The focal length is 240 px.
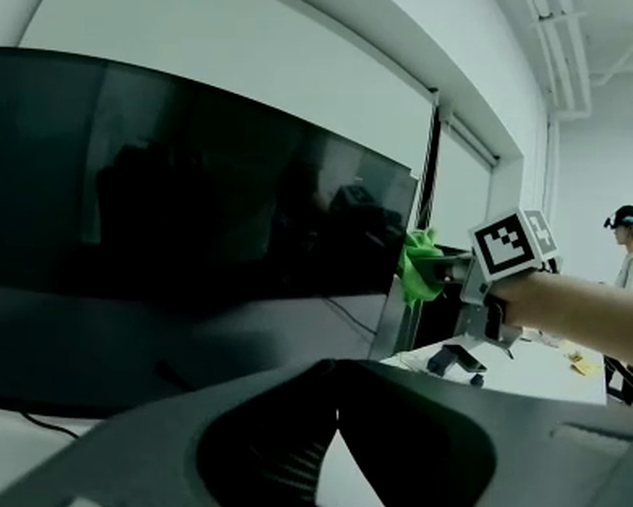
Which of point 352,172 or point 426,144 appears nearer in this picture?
point 352,172

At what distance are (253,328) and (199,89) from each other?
25.5 centimetres

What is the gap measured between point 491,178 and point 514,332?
1569mm

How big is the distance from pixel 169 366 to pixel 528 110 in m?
2.353

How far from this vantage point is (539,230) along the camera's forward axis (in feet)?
0.672

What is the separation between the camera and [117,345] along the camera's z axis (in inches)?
8.07

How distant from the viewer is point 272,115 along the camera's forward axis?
225 millimetres

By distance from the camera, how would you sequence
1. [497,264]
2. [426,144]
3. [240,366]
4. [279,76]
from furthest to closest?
[426,144], [279,76], [240,366], [497,264]

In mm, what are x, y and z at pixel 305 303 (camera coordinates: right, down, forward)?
(-15, 64, 309)

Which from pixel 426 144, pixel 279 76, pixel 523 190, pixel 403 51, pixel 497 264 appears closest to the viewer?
pixel 497 264

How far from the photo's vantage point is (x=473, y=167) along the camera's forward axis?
119.7cm

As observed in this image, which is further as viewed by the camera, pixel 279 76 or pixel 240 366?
pixel 279 76

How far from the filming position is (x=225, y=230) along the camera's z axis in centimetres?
23.5

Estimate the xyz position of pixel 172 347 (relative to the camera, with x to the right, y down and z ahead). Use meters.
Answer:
(-0.154, 0.101, 0.236)

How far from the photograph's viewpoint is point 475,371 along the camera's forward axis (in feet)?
2.042

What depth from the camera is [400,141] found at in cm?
80.1

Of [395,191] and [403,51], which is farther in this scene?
[403,51]

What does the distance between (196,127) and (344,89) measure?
2.016 feet

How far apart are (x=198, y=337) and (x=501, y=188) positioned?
5.841 ft

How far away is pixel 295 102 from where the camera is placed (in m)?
0.577

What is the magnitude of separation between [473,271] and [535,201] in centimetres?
212.7

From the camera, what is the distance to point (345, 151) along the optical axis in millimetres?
278

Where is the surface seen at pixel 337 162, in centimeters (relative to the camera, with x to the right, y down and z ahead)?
(2.4, -10.8, 27.7)
